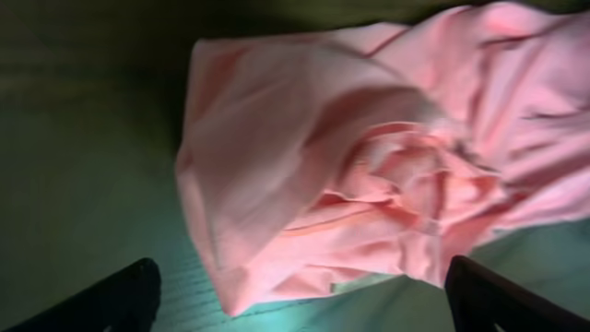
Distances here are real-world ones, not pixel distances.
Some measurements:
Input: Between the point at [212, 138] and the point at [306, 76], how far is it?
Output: 6.0 centimetres.
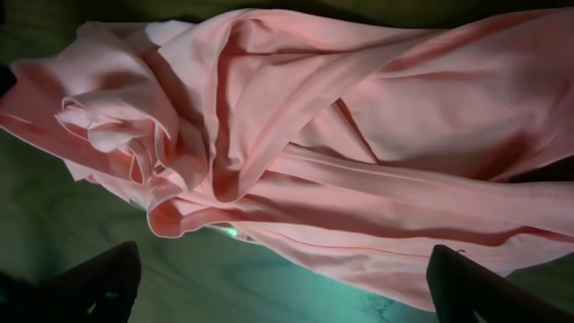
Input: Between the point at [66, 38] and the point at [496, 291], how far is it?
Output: 41.9 centimetres.
